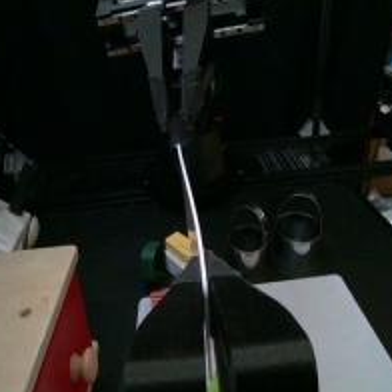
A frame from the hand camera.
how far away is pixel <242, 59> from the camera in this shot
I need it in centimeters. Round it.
The depth is 65 cm.
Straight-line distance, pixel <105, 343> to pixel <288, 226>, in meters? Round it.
Roughly 0.27 m.
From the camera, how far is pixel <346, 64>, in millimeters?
Pixel <346, 64> sits about 667 mm away.
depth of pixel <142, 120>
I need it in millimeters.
The depth is 675 mm.
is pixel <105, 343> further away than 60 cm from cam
No.
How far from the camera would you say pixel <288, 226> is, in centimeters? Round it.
Approximately 45 cm.
